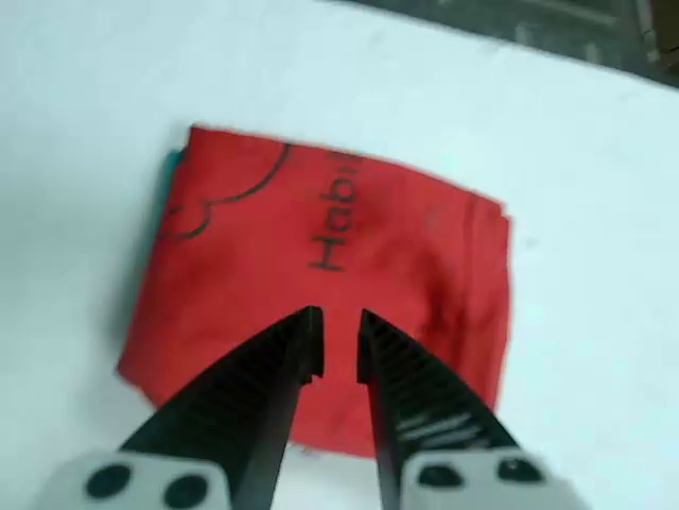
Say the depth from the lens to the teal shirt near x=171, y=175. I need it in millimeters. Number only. 250
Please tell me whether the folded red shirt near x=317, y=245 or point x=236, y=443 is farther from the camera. folded red shirt near x=317, y=245
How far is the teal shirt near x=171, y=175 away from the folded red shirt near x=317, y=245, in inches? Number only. 3
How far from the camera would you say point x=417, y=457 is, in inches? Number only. 3
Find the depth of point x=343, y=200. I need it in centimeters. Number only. 24
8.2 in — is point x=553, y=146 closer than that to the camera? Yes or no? no
